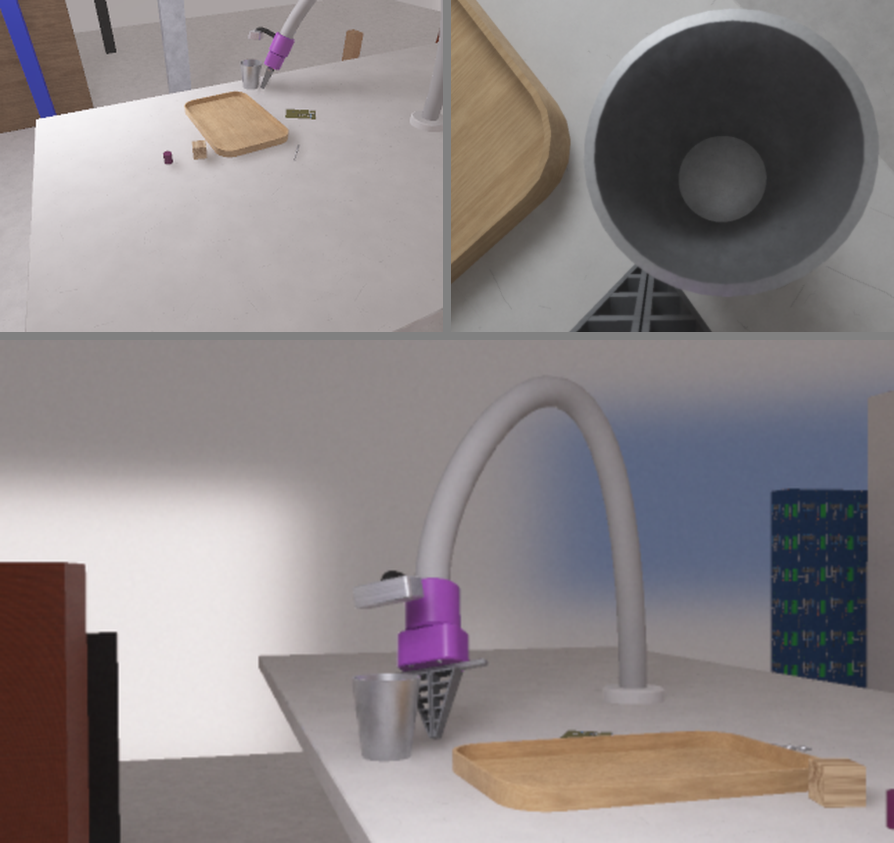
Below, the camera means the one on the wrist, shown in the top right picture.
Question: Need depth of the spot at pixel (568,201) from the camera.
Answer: 0.168 m

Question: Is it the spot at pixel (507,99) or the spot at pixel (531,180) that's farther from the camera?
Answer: the spot at pixel (507,99)

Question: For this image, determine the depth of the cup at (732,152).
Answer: 0.151 m

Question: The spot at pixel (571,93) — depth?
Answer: 0.177 m

